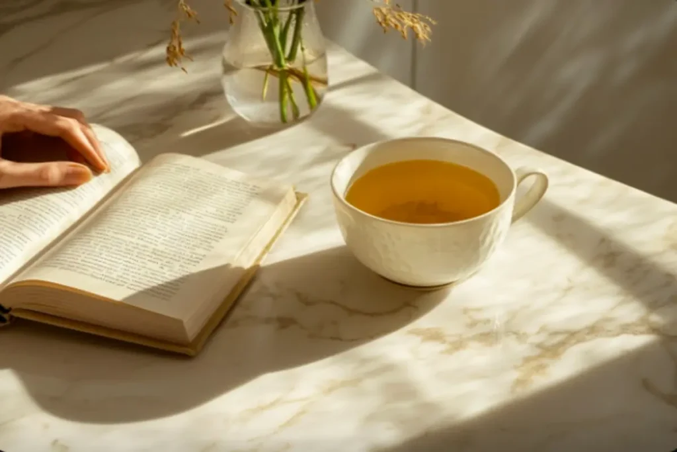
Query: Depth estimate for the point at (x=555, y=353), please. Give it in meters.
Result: 0.601
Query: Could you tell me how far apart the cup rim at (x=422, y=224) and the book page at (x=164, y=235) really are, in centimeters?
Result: 16.0
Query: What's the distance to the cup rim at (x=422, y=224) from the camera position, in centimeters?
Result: 60.1
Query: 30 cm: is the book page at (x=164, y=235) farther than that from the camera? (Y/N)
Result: Y
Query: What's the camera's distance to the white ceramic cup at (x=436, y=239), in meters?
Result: 0.600
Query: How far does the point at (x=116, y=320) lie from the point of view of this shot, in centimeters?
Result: 61.7
